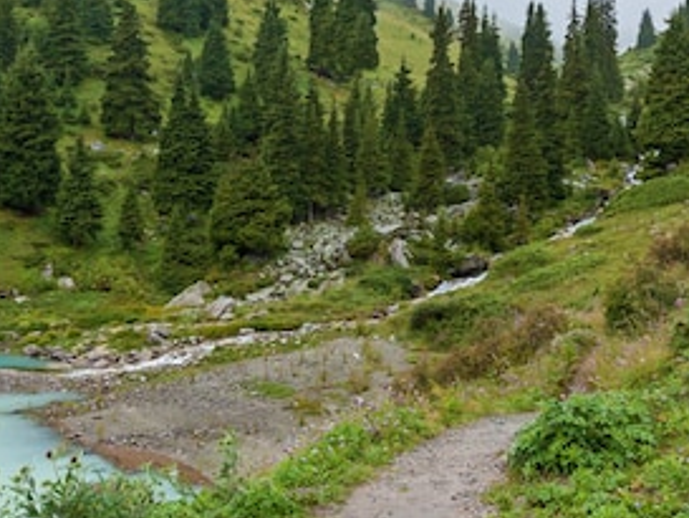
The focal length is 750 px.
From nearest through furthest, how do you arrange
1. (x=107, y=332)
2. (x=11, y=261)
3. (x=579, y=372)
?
(x=579, y=372) < (x=107, y=332) < (x=11, y=261)

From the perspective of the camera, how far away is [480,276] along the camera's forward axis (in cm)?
5251

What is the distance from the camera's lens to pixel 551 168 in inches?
2621

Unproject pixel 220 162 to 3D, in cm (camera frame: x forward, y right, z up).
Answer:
(7361, -1230, 954)

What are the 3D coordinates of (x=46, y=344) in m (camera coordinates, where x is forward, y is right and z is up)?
(49.20, -19.66, -5.60)

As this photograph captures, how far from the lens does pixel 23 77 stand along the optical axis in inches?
2791

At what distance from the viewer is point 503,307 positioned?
36.6m

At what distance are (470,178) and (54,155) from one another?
137 ft

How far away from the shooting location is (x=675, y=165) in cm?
5673

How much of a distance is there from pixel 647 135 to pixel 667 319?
4316 centimetres

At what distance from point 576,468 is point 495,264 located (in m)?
38.6

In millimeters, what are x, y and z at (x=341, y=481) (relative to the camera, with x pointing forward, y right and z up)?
(12554, -63, -3617)

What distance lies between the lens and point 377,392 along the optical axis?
31.9 m

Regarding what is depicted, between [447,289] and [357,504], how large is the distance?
133 feet

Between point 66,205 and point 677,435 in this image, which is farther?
point 66,205

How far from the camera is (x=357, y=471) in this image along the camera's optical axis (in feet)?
42.7

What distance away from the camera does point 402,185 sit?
250ft

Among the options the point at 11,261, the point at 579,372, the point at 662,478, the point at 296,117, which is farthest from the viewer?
the point at 296,117

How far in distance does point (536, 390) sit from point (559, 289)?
18808 millimetres

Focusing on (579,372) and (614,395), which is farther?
(579,372)

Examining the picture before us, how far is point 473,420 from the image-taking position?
54.7 ft

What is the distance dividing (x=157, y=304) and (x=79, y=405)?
25.6 metres

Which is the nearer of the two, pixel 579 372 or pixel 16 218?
pixel 579 372
